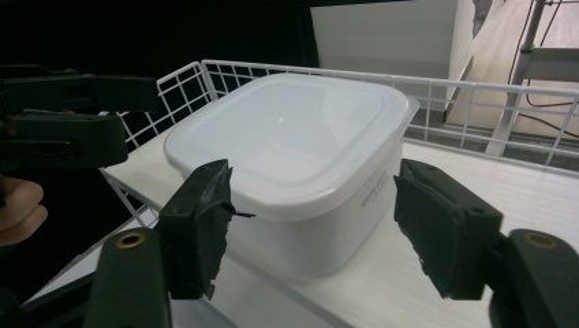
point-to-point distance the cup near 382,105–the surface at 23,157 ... not found
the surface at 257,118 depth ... 187 millimeters
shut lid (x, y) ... 301,144
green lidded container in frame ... N
